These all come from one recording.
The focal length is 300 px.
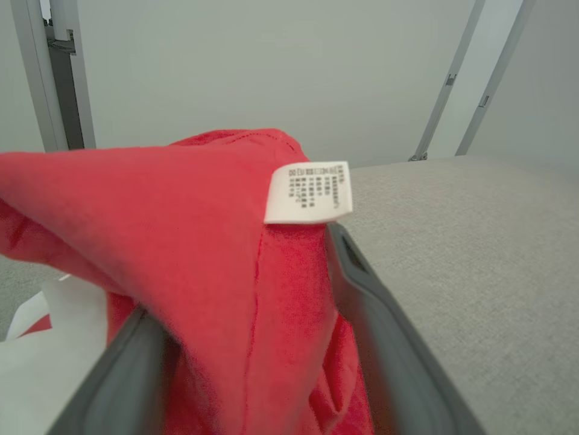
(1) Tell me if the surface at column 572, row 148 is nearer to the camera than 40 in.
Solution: Yes.
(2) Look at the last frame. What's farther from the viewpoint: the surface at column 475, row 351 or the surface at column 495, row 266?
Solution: surface at column 495, row 266
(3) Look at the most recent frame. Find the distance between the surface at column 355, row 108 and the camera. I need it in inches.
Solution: 32.1
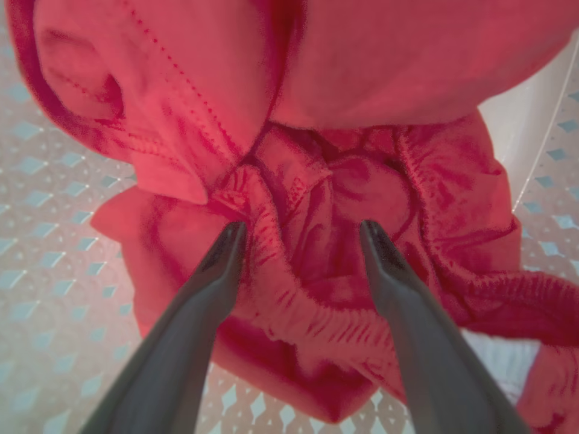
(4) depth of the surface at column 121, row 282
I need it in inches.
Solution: 5.6
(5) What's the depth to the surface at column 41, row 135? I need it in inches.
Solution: 4.6
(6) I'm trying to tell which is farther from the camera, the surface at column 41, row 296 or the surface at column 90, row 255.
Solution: surface at column 90, row 255
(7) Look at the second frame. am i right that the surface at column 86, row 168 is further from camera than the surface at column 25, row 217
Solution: Yes.
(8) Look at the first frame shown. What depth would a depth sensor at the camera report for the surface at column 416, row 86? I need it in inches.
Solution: 36.6
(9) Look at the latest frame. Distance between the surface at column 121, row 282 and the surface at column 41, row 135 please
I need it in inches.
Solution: 2.7
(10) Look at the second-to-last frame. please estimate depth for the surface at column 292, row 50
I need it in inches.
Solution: 23.7
